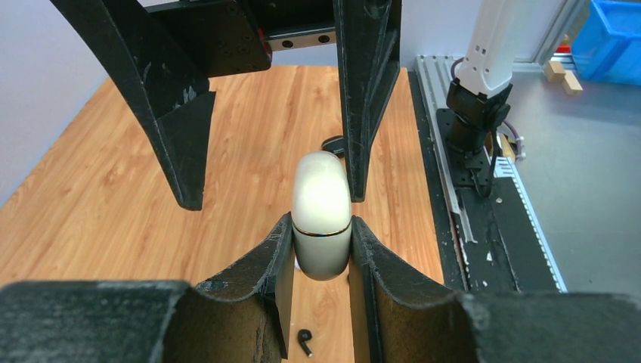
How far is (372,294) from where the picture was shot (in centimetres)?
7.9

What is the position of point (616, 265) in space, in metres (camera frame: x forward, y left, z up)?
(0.462, -0.415, -0.115)

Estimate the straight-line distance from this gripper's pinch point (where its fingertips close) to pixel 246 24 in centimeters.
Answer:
9.8

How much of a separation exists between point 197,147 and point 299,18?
0.09 meters

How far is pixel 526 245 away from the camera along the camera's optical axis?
480mm

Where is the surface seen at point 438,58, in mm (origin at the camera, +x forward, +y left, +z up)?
(804, -276, 311)

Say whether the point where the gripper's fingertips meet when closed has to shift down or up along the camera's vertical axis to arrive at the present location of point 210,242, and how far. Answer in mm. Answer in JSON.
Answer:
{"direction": "down", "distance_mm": 70}

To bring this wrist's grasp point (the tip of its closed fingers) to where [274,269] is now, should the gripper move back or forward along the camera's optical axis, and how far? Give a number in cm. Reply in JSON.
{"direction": "back", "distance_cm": 6.3}

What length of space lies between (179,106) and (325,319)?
0.35 metres

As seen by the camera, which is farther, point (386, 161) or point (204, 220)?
point (386, 161)

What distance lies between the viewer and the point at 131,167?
1.923ft

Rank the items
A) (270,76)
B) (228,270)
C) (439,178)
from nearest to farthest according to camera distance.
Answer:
(228,270)
(439,178)
(270,76)

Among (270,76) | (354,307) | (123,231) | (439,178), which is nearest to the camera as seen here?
(354,307)

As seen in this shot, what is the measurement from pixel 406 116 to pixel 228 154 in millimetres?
360

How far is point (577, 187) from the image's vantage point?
21.68 inches

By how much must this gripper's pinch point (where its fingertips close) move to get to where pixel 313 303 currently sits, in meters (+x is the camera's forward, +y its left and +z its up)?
(0.284, 0.016, -0.141)

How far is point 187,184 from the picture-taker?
6.15 inches

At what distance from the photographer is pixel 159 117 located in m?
0.14

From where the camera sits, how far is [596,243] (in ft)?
1.58

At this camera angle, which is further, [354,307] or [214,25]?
[214,25]

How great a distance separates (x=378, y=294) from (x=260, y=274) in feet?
0.10

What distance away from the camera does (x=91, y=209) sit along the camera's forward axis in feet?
1.74

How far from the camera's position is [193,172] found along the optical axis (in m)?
0.16

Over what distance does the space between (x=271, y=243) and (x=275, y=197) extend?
44.0 centimetres

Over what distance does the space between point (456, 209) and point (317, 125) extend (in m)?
0.30

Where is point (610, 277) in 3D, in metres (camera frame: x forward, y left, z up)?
(0.450, -0.396, -0.130)

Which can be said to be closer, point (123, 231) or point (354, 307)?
point (354, 307)
